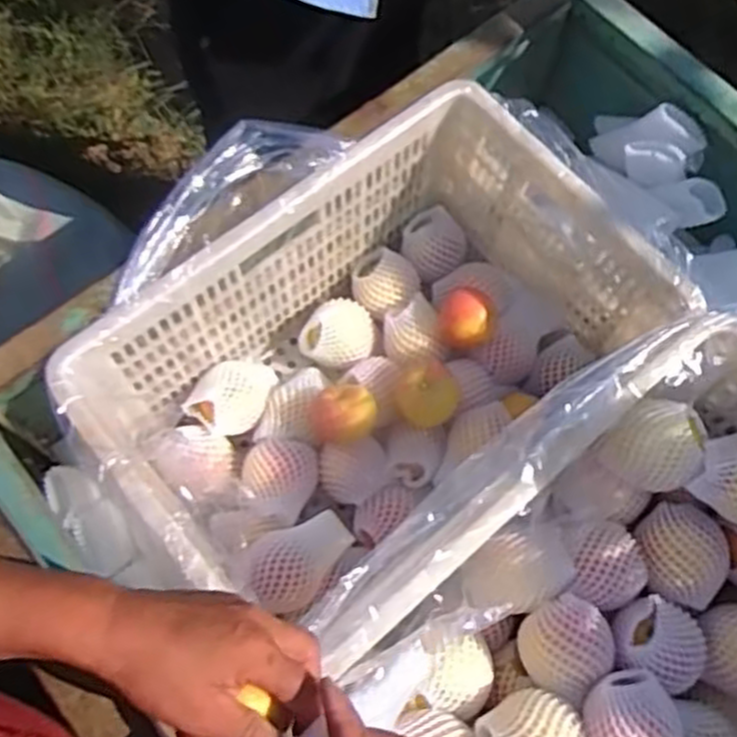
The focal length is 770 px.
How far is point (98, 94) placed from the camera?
5.636 ft

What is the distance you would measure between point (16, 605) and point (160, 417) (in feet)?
1.61

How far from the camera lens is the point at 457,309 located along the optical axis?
88.4cm

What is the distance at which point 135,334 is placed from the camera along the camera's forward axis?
0.73 m

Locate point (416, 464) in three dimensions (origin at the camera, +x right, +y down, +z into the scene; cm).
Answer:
(5.3, 10.7, 85.9)

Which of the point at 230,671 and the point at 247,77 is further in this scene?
the point at 247,77

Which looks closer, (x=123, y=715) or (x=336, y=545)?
(x=123, y=715)

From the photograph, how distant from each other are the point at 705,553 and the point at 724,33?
1163 millimetres

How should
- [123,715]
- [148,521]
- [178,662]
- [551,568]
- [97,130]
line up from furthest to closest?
[97,130]
[551,568]
[148,521]
[123,715]
[178,662]

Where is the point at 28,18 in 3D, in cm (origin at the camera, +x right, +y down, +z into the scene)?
(-76.0, -78.2, 171.1)

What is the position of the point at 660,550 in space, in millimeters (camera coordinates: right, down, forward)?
(294, 183, 771)

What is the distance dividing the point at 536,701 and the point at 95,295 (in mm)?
556

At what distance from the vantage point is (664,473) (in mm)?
754

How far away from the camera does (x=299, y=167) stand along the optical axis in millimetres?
769

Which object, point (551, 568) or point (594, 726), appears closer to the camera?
point (594, 726)

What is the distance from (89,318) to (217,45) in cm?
33.5

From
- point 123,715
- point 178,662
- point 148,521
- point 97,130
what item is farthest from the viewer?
point 97,130

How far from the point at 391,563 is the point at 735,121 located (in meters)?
0.60

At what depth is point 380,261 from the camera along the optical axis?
0.96 m

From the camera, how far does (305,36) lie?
0.83 metres

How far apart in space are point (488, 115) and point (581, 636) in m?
0.54

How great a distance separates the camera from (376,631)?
0.60m

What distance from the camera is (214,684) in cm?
40.9
